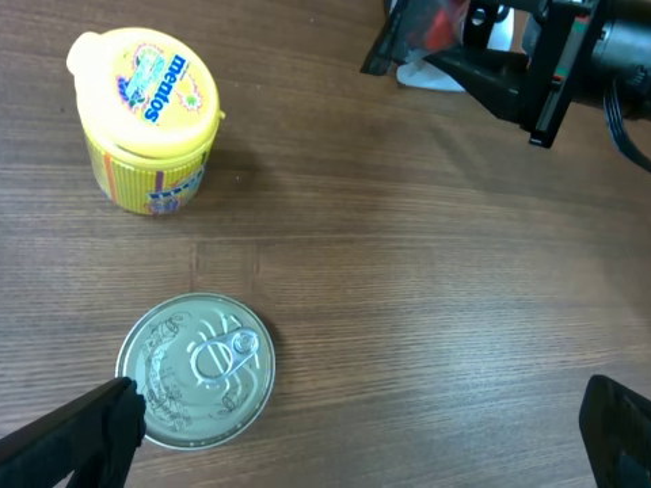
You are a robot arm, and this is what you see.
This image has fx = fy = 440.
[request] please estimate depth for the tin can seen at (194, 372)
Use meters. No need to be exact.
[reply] 0.22 m.
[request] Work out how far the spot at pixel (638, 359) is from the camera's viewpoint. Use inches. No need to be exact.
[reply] 15 in.
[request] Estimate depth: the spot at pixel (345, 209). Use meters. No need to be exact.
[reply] 0.31 m.
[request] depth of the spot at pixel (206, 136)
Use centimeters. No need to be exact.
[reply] 19 cm.
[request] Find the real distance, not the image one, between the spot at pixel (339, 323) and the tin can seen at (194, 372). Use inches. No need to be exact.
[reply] 4 in.
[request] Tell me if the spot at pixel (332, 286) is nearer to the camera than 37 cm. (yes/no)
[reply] Yes.
